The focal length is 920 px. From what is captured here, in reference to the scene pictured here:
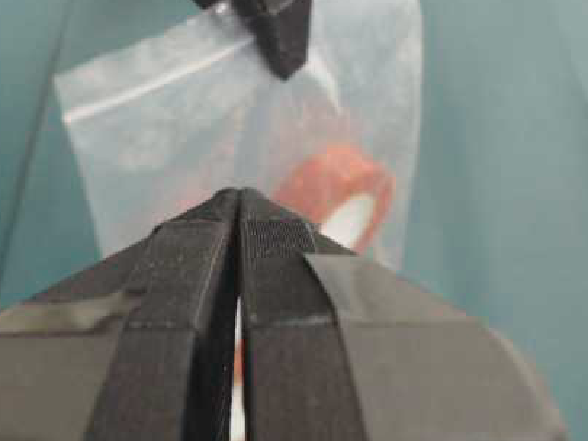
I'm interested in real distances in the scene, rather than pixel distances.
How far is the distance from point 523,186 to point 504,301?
8.4 centimetres

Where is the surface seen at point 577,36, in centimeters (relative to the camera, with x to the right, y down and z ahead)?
(18.8, -12.2, 61.5)

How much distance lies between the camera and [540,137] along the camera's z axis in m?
0.54

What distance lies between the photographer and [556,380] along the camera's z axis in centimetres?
42.9

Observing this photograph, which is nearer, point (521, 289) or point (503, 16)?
point (521, 289)

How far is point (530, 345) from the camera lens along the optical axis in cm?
44.2

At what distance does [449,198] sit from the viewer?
1.671 ft

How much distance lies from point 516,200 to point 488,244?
1.46 inches

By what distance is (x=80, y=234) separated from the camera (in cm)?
49.2

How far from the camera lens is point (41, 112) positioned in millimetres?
568

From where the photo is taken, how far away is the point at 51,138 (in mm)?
547

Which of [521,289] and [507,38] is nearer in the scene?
[521,289]

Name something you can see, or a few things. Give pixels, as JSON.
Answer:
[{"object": "bag", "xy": [172, 113]}]

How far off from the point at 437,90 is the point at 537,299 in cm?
16.7

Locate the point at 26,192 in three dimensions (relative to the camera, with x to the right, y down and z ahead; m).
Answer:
(-0.150, -0.016, 0.515)

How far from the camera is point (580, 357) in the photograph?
0.44m

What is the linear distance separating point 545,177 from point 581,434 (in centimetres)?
16.1
